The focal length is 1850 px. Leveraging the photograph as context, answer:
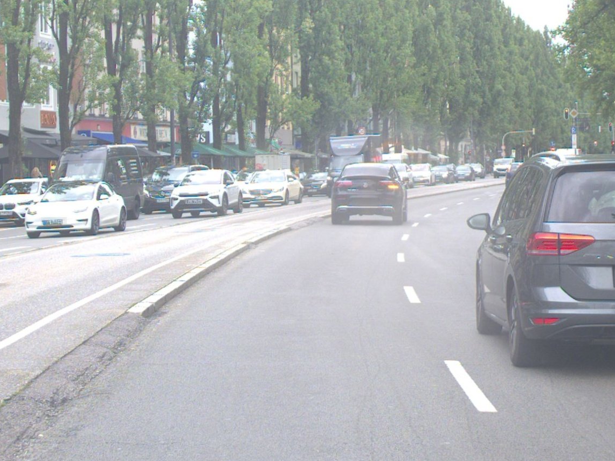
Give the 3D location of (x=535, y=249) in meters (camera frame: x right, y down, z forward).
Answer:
(1.63, 0.13, 13.26)

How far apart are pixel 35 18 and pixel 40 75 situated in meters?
2.42

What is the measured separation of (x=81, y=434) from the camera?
1054 centimetres

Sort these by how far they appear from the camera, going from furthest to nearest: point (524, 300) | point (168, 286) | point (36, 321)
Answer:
point (168, 286)
point (36, 321)
point (524, 300)

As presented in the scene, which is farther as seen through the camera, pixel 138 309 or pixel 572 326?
pixel 138 309

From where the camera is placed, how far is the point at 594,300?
13.1 m

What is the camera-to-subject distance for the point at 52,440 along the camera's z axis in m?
10.3

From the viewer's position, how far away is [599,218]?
13.1 meters

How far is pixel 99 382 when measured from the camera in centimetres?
1282

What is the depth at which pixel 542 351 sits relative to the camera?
1344 centimetres

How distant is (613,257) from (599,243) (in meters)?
0.14

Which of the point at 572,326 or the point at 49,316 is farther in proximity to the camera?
the point at 49,316

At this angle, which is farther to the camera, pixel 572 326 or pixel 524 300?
pixel 524 300

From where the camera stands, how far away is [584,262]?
13.1 metres

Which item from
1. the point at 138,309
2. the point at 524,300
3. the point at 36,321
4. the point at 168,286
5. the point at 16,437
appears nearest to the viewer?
the point at 16,437

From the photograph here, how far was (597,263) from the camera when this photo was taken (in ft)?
43.0

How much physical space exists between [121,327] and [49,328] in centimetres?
63

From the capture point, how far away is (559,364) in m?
13.7

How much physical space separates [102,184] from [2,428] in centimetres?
4039

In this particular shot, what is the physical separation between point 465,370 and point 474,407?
211 centimetres

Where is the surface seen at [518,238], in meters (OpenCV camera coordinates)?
(1.51, 0.06, 13.23)

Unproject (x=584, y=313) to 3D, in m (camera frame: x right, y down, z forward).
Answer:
(1.96, 0.59, 13.15)

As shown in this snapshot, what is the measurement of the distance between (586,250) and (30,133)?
6526 centimetres
